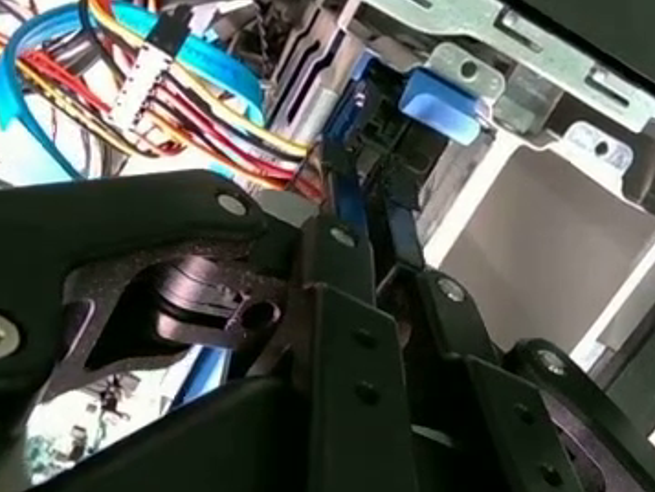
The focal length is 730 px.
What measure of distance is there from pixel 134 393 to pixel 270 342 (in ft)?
0.803

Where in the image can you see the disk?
(366, 175)

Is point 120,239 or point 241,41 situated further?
point 241,41

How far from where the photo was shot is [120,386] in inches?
12.88

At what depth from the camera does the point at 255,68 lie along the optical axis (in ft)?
0.870

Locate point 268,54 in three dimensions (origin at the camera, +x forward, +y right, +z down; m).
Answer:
(0.262, -0.021, -0.069)

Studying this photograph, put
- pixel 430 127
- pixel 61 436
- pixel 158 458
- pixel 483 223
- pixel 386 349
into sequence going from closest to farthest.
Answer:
pixel 158 458 → pixel 386 349 → pixel 430 127 → pixel 483 223 → pixel 61 436

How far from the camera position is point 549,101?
0.162 metres

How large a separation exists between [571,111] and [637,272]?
0.129 feet

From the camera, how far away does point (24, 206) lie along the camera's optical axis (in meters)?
0.087

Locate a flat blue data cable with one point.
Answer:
[6, 85]

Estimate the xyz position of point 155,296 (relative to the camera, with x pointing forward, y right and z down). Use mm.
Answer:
(108, -26, 8)

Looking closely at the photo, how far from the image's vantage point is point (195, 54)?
19.1 centimetres

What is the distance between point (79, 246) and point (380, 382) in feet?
0.129

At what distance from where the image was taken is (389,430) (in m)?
0.080

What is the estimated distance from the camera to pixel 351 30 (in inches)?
7.04

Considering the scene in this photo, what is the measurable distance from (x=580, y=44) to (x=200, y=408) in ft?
0.341

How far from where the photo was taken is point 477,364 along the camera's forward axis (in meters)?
0.102

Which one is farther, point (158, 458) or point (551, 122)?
point (551, 122)
